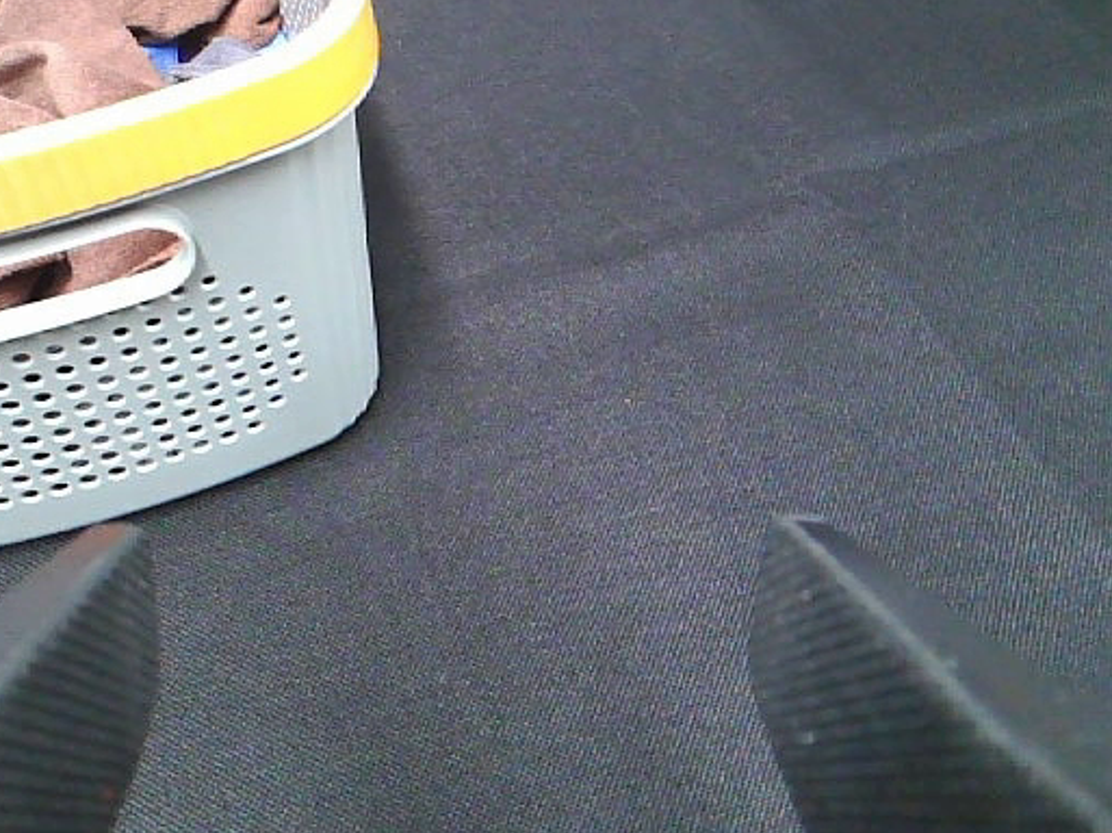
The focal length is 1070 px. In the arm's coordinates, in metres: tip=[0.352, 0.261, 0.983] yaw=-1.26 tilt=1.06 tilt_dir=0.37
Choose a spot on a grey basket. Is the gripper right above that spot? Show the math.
Grey basket: pixel (89, 411)
Where the gripper would land: below the picture
Offset right in the picture ≈ -0.133 m
Offset up in the picture ≈ 0.150 m
Picture right, in the arm's axes = (cos(yaw), sin(yaw)) = (cos(-1.26), sin(-1.26)) = (0.306, -0.952)
Picture up, in the arm's axes = (-sin(yaw), cos(yaw)) = (0.952, 0.306)
Move = offset right × picture right + offset up × picture up = -0.133 × (0.306, -0.952) + 0.150 × (0.952, 0.306) = (0.102, 0.173) m
New position = tip + move = (0.352, 0.261) + (0.102, 0.173) = (0.454, 0.434) m
Length of the move = √(0.102² + 0.173²) = 0.201 m
Lined up (within 0.02 m)? 0.201 ≥ 0.02, so no
